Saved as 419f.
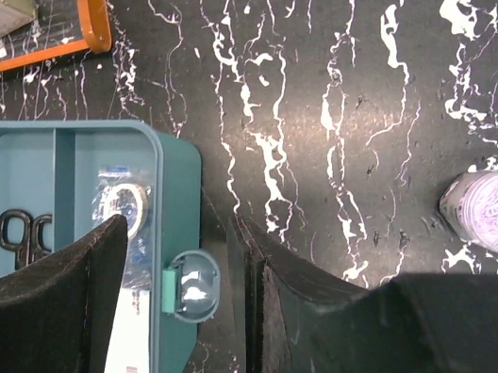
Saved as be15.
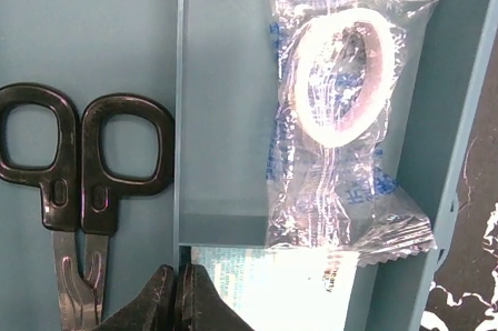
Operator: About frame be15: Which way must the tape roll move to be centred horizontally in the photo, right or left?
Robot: left
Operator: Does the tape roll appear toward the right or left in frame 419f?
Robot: left
